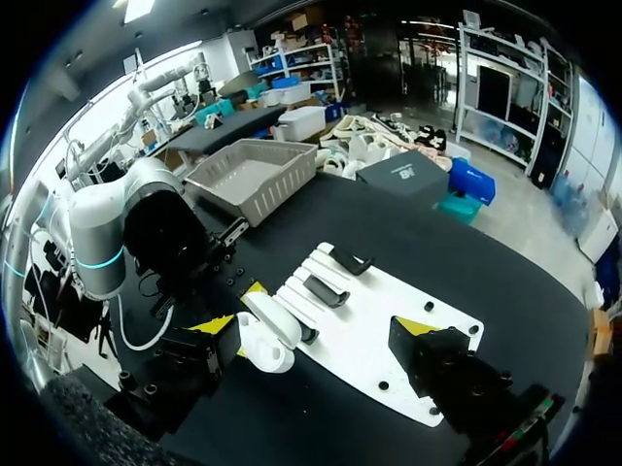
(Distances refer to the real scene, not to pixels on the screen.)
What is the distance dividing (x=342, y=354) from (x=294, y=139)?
1.650 metres

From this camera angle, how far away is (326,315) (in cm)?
26.8

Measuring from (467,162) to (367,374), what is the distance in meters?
1.535

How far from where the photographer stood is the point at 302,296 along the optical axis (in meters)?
0.291

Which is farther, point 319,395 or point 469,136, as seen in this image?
point 469,136

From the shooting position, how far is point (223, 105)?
57.90 inches

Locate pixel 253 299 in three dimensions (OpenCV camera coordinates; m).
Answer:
(-0.040, 0.036, 0.123)

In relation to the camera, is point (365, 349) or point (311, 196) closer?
point (365, 349)

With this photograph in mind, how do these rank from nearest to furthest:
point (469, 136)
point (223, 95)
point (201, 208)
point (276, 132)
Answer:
point (201, 208)
point (276, 132)
point (469, 136)
point (223, 95)

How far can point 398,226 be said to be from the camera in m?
0.352

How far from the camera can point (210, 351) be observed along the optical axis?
0.068 m

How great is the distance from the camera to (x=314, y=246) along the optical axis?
358 millimetres

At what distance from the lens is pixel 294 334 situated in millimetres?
113

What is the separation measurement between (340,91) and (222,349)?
3.745 meters

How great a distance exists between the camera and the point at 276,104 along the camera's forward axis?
7.209 ft

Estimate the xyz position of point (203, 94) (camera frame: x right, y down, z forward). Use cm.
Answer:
(-72.6, -97.3, 92.1)

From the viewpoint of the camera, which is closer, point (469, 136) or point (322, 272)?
point (322, 272)

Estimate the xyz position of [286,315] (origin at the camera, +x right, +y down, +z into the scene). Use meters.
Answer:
(-0.018, 0.043, 0.118)

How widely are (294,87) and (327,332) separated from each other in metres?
2.673

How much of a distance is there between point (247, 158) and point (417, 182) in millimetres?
597

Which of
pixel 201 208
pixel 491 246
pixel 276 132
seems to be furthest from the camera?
pixel 276 132

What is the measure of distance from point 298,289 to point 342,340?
0.100m

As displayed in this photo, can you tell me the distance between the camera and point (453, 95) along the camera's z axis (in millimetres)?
2210
